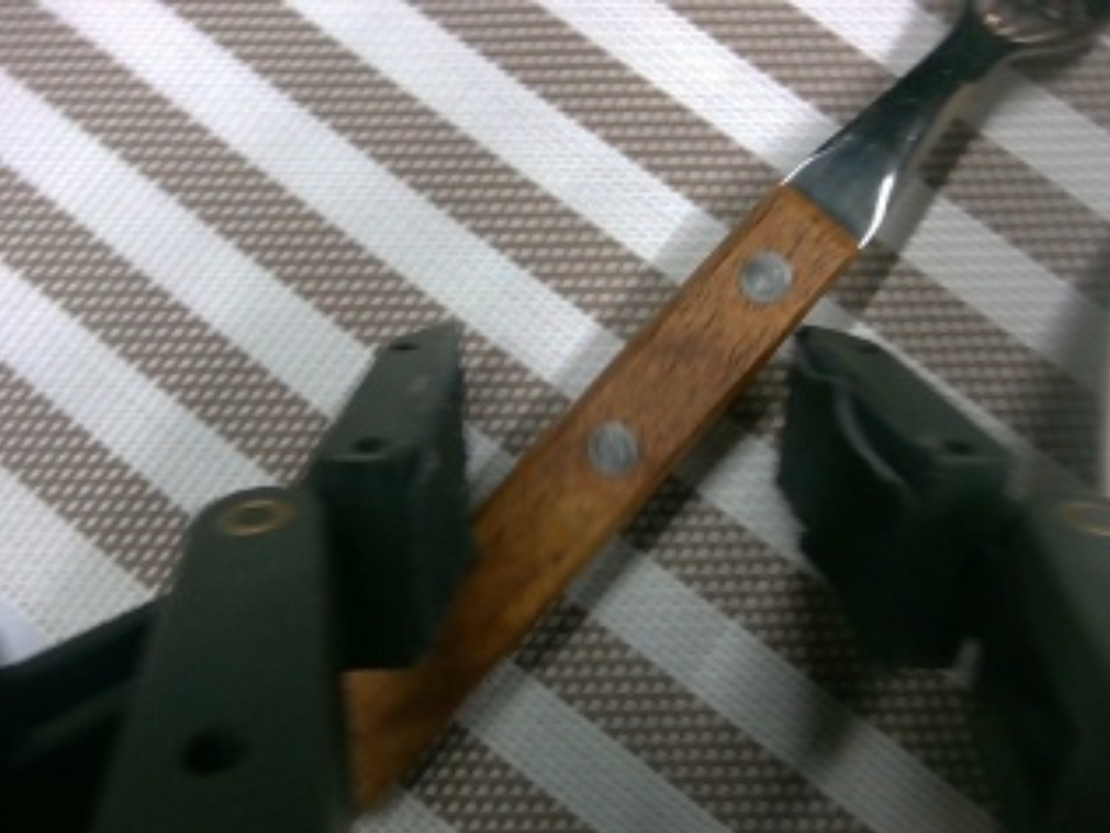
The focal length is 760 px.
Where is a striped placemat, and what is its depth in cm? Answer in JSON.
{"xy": [169, 197], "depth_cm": 11.5}
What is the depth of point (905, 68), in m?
0.114
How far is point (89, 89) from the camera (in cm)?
11.7
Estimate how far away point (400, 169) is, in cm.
11.4
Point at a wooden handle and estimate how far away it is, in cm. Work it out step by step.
Location: (562, 505)
Edges: (529, 452), (616, 528)
Size in pixels = sqrt((616 - 529)^2 + (528 - 452)^2) = 116 px
Actual size: about 1.4 cm
Depth = focal length * actual size / size in pixels = 760 * 1.4 / 116 = 9.2 cm
